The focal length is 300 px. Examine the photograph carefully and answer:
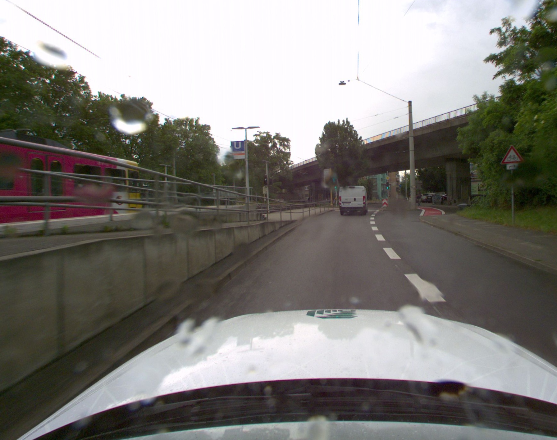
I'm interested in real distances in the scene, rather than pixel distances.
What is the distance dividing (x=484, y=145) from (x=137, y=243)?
15333 millimetres

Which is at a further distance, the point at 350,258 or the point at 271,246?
the point at 271,246

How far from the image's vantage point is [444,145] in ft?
118

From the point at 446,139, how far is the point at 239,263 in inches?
1494

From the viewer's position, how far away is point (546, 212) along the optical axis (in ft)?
34.2

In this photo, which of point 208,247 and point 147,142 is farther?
point 147,142

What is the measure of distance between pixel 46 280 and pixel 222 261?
13.0 ft

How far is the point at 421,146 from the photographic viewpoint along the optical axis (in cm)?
3922

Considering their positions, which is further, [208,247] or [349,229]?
[349,229]

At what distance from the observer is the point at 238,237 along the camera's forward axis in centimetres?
808

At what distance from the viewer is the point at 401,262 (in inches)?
261

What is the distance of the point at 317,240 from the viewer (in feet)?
33.9

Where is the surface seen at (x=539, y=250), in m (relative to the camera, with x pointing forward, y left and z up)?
(6.37, -6.25, -0.76)

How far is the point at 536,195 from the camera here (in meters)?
12.1

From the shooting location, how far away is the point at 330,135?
39.0 metres

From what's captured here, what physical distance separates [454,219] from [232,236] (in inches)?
496

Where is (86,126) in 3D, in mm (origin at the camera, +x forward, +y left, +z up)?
(35180, 19954, 10008)

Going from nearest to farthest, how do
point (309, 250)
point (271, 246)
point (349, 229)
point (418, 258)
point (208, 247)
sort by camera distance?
point (208, 247), point (418, 258), point (309, 250), point (271, 246), point (349, 229)

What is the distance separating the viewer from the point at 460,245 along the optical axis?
838cm

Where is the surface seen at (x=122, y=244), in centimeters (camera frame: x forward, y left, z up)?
(383, 174, -26)

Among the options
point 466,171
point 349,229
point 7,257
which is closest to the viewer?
point 7,257

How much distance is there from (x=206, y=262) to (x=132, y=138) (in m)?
42.4

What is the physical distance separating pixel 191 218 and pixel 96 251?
21.3 feet
